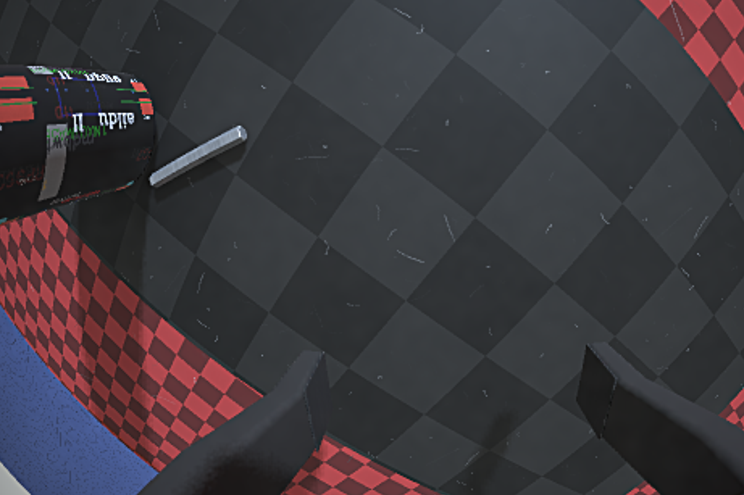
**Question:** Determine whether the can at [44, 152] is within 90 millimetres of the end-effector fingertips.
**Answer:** Nope

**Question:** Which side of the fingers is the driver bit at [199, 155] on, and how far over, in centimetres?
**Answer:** 9.7 centimetres to the left

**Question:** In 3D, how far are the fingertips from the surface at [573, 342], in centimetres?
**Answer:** About 6.6 centimetres

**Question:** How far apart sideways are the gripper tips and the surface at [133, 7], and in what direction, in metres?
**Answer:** 0.142 metres to the left

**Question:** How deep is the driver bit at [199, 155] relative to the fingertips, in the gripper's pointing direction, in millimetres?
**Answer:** About 30 millimetres

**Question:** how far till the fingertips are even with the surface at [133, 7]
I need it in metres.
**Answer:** About 0.031 metres

